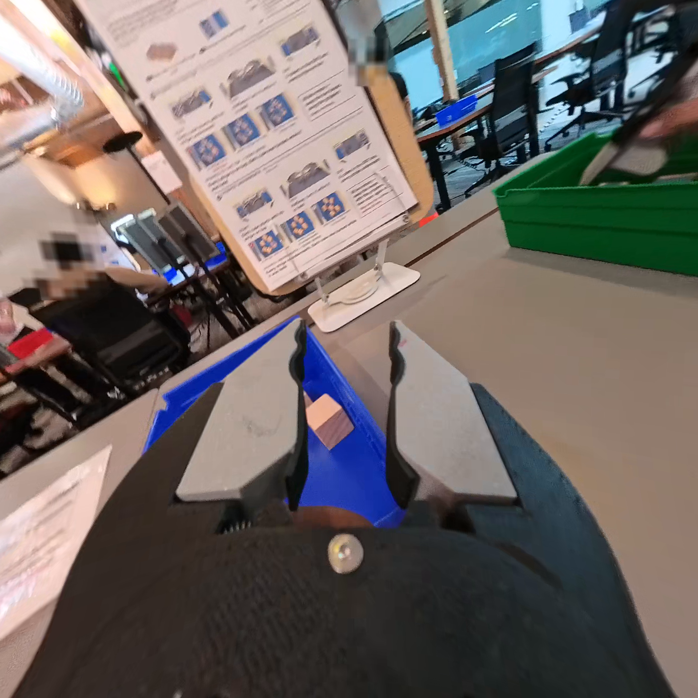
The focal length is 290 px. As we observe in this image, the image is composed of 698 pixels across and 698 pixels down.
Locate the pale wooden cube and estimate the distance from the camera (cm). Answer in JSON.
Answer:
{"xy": [329, 420], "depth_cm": 31.8}

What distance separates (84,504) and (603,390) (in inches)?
27.44

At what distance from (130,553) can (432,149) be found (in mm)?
3482

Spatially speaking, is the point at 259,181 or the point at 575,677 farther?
the point at 259,181

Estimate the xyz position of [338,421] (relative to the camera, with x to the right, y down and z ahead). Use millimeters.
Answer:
(-12, 81, 326)

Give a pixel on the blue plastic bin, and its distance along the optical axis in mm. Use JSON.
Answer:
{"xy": [341, 377], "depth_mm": 262}

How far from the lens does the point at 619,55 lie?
2.764 metres

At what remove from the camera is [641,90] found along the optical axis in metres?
3.416

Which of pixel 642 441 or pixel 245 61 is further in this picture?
pixel 245 61

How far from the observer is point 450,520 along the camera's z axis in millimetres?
65

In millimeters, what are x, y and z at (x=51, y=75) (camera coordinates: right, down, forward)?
(-2916, -2677, 2866)

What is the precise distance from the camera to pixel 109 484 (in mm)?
468

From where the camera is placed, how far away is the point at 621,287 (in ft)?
1.127

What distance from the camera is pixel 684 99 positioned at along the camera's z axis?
0.893 ft

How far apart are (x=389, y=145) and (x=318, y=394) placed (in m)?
0.402

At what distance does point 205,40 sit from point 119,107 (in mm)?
4812

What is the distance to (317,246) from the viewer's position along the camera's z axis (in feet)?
1.523

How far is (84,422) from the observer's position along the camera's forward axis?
2.300m

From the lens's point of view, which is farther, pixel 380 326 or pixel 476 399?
pixel 380 326
